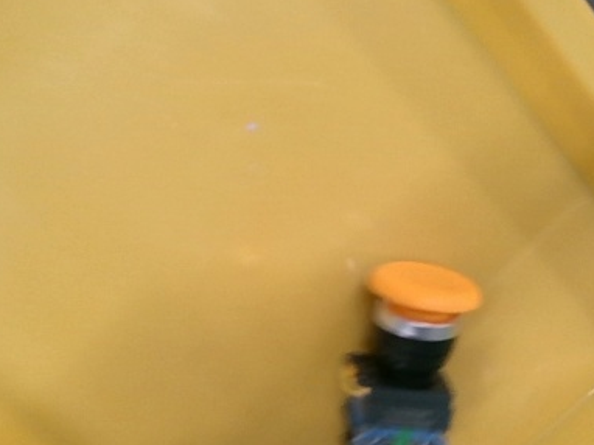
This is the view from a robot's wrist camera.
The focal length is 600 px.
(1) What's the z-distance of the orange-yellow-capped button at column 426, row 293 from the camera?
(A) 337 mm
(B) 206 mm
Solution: B
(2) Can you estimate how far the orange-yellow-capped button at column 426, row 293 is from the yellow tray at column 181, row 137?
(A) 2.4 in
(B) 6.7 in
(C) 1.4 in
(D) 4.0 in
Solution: D
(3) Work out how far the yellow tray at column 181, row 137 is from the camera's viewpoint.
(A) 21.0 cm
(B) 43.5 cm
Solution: A
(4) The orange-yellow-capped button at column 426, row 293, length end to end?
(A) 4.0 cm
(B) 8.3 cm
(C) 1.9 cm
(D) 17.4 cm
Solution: A
